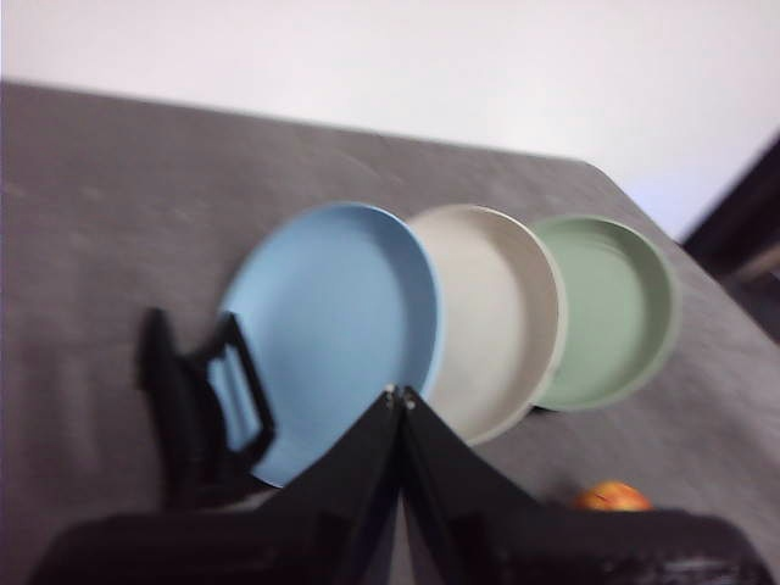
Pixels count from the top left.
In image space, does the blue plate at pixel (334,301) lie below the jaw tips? no
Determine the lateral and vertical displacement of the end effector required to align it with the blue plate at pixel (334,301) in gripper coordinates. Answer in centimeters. 4.7 left, 7.4 down
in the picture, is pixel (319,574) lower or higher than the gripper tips lower
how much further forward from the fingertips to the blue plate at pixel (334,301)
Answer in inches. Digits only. 10.2
